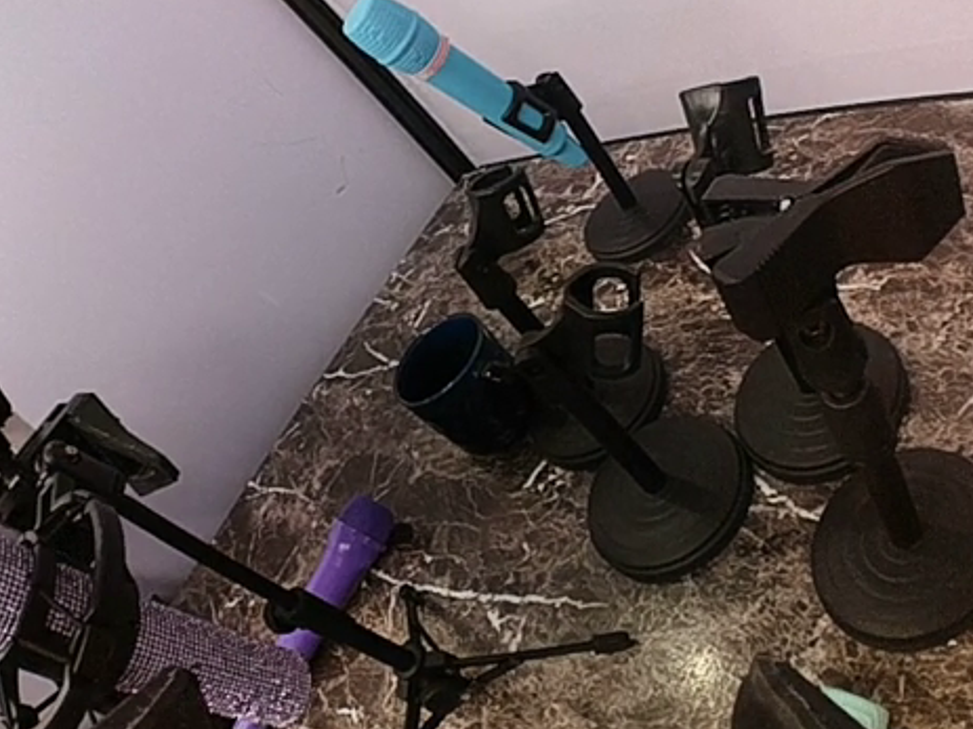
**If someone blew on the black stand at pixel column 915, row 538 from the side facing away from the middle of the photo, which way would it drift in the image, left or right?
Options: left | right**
left

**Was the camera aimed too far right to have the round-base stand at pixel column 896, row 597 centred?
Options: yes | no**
no

